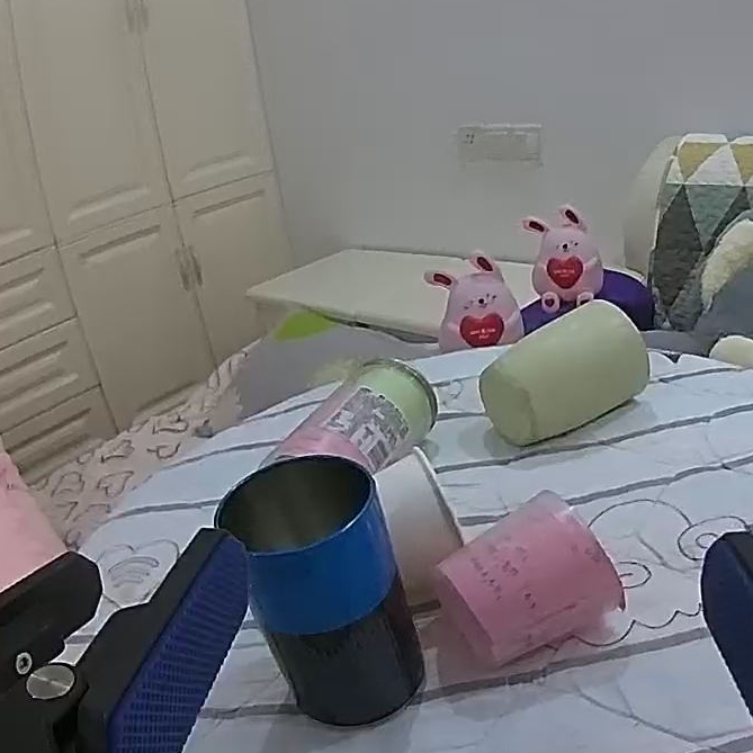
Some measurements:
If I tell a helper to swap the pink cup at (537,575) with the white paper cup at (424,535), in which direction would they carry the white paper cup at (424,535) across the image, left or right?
right
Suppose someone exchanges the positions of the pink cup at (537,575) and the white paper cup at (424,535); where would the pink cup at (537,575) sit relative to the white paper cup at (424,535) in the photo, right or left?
left
